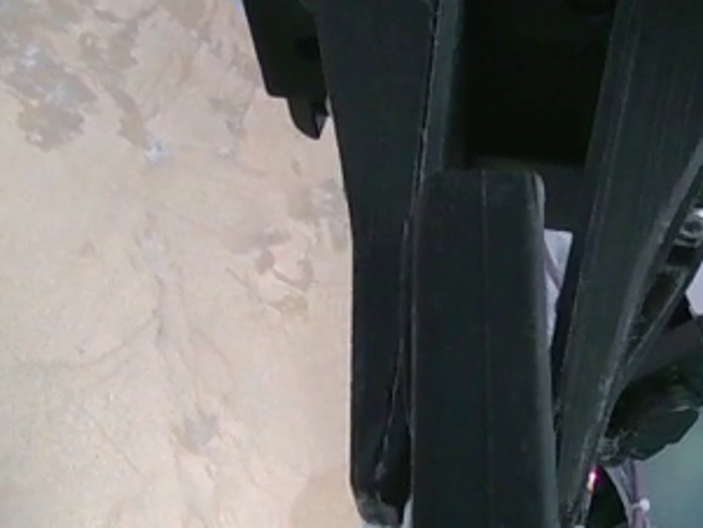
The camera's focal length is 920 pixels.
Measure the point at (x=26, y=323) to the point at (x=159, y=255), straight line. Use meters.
0.08 m.
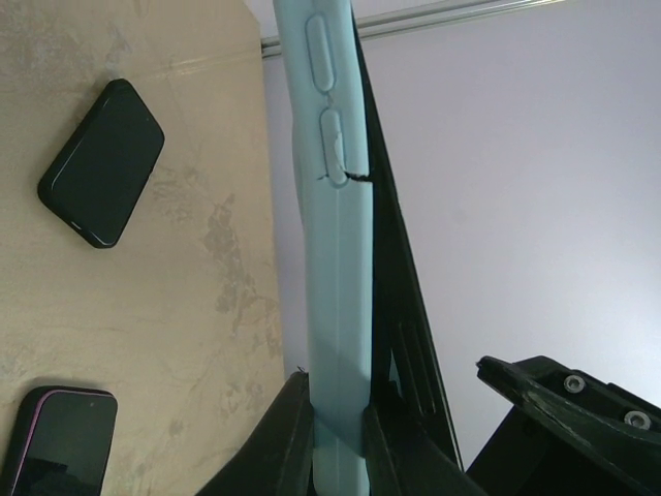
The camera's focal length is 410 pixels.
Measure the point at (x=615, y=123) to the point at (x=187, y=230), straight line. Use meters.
0.72 m.
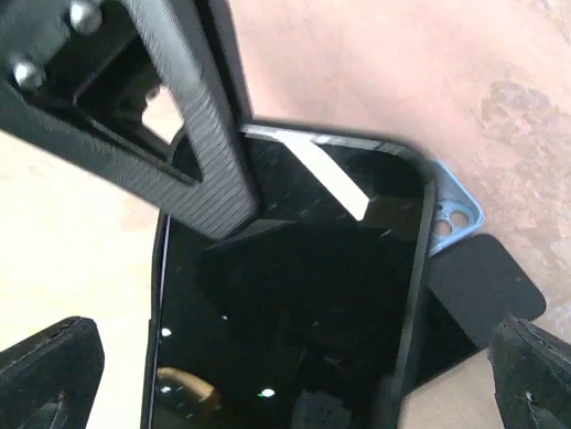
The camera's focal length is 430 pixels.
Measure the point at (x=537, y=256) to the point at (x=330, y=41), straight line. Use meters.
0.29 m.
